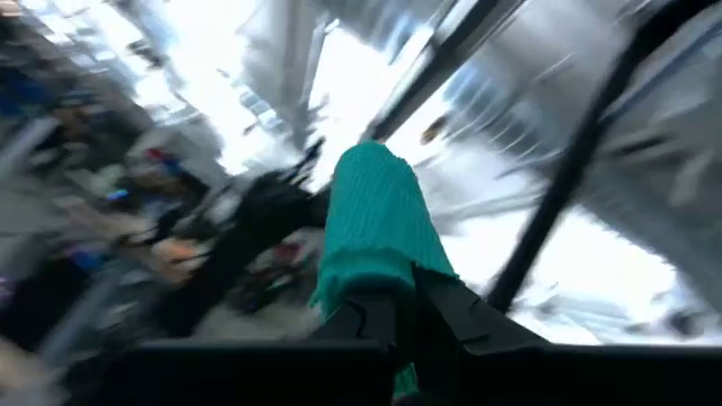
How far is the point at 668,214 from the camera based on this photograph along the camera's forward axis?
275.2 cm

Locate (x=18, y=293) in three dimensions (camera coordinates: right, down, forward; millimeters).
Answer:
(-1701, 434, 1785)

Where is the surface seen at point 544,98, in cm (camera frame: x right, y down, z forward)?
(128.6, -76.3, 258.4)

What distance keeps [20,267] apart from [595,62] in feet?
11.15

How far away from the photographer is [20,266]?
5.976 feet

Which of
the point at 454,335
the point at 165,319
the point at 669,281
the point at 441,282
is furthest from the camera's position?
the point at 669,281

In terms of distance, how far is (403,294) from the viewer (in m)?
0.08

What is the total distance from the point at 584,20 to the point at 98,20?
4.54m

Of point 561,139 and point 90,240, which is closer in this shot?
point 90,240

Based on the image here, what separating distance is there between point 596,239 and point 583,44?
5.600ft

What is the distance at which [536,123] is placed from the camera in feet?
8.77

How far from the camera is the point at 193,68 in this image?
418.5cm

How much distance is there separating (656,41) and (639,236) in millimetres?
2751

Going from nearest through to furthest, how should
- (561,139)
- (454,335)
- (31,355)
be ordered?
(454,335) → (31,355) → (561,139)

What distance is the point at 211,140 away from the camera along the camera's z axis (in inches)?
170.01

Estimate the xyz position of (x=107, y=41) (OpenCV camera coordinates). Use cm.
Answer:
(-273.8, -176.4, 386.9)

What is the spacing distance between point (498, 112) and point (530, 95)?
25.4 centimetres

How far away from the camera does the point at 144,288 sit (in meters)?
1.84

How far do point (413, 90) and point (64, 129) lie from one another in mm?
3599

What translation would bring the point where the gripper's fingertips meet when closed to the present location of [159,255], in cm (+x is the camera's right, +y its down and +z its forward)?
(-110.5, 24.7, 184.1)

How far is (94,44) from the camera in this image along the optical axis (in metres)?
3.83

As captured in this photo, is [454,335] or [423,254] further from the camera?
[423,254]

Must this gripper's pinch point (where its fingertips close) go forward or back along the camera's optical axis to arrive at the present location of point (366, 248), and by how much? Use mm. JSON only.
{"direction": "back", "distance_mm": 18}

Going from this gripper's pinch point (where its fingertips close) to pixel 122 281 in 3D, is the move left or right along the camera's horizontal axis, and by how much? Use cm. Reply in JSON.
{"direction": "left", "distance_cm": 121.6}

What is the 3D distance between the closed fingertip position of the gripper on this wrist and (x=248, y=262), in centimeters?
39.5

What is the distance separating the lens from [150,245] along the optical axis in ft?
6.42

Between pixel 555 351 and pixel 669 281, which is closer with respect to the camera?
pixel 555 351
